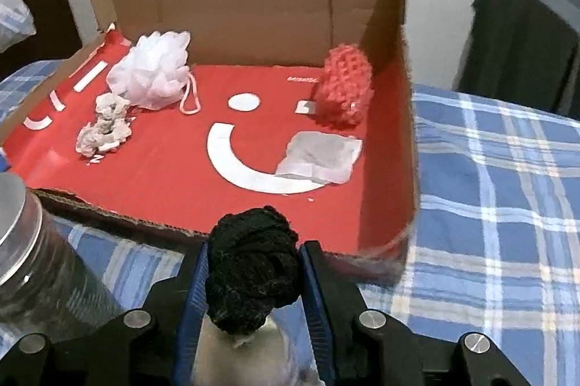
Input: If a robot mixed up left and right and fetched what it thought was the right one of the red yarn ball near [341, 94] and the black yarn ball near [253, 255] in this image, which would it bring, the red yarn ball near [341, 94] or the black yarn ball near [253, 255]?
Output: the black yarn ball
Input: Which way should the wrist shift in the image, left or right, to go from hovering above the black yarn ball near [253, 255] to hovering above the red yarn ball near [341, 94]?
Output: right
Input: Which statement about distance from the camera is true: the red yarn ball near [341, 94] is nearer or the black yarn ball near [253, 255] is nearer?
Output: the black yarn ball is nearer
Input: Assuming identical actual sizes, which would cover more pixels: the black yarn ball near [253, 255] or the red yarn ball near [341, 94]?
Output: the black yarn ball
